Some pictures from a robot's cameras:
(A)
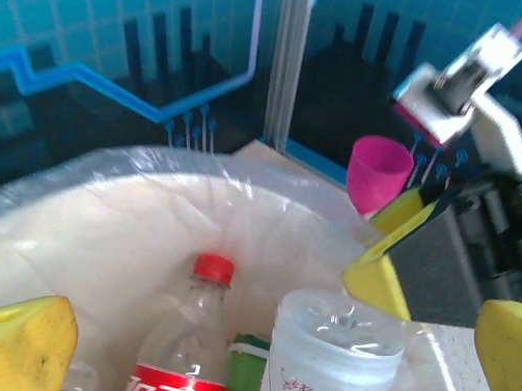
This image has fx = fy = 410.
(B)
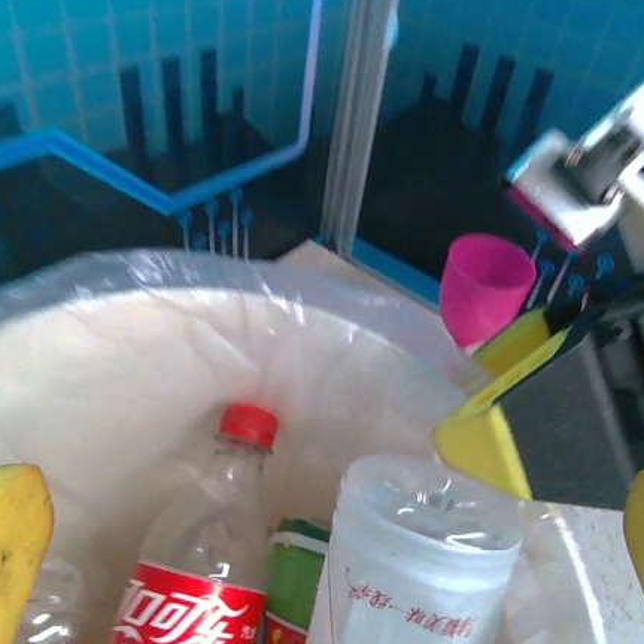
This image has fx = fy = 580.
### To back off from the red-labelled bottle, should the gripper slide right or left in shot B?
right

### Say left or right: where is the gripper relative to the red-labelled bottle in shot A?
right

